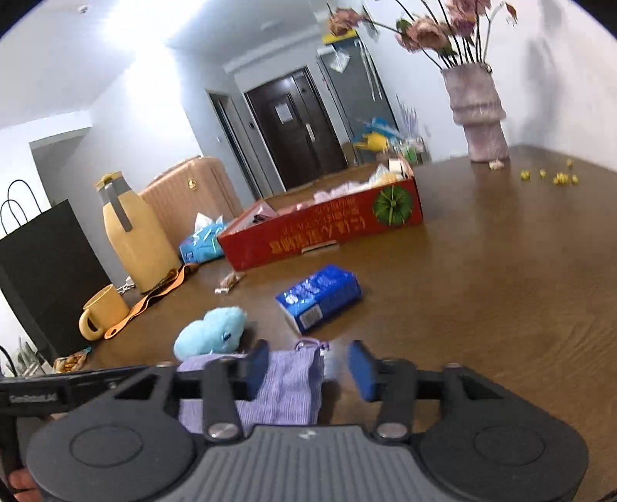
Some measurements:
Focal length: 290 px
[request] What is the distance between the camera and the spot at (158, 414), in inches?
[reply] 2.1 in.
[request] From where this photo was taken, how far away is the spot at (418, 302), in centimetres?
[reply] 24.6 cm.
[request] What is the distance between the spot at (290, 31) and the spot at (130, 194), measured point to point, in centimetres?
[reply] 439.6 cm.
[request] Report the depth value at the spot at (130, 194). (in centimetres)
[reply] 58.1 cm.
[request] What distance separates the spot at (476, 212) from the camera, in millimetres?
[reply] 349 mm.
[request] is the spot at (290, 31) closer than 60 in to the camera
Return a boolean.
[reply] False
